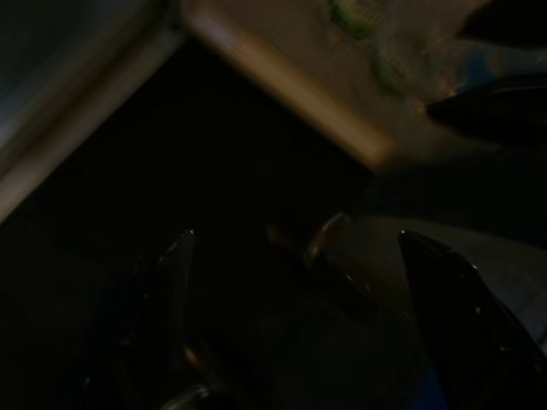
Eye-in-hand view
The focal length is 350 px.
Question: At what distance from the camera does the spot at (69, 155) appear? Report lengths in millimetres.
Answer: It's roughly 622 mm from the lens.

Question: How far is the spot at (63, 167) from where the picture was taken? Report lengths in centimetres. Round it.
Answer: About 62 cm.

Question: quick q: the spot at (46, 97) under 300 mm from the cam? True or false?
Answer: false

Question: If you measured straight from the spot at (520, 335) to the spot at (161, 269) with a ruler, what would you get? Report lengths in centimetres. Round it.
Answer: Roughly 8 cm.

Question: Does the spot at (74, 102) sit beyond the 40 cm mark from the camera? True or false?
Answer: true

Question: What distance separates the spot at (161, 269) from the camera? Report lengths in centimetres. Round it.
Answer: It's about 8 cm away.

